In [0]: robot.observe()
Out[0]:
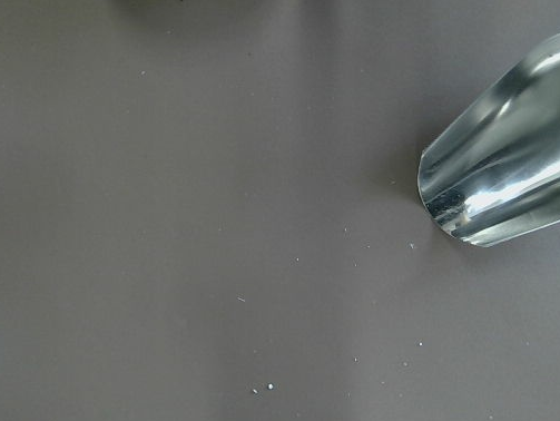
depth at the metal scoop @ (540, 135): 29 cm.
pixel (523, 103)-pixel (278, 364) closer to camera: Pixel (523, 103).
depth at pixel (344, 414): 33 cm.
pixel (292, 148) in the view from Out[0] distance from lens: 35 cm.
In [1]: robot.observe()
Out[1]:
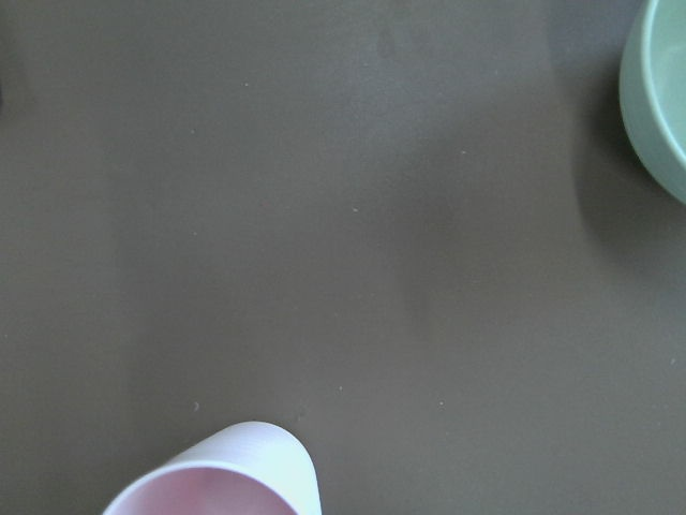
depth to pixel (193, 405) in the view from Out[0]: 35 cm.
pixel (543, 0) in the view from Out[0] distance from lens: 33 cm.
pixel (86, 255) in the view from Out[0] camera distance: 37 cm.
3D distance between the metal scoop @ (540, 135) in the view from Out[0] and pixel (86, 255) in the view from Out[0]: 30 cm.
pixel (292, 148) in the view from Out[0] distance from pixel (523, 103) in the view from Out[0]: 14 cm.
